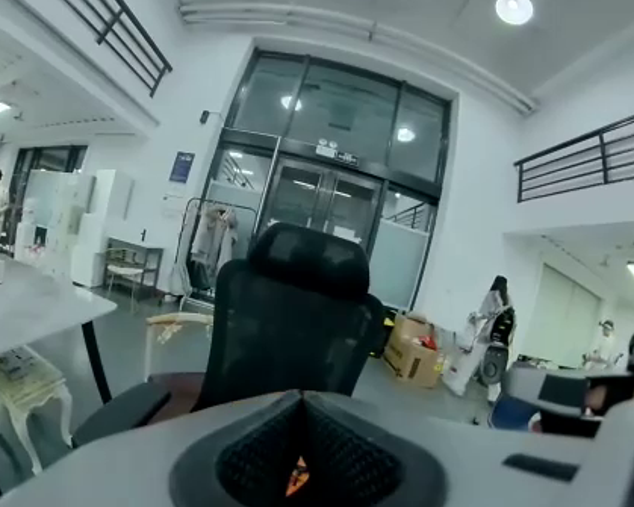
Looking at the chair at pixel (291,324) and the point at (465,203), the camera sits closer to the chair at pixel (291,324).
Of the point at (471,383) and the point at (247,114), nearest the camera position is the point at (471,383).
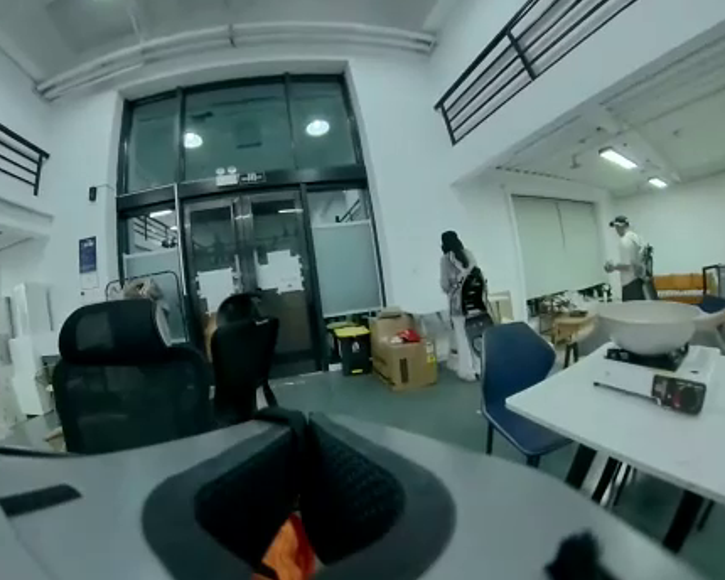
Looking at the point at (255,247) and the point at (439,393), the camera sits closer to the point at (439,393).
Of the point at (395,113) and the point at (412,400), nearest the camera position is the point at (412,400).
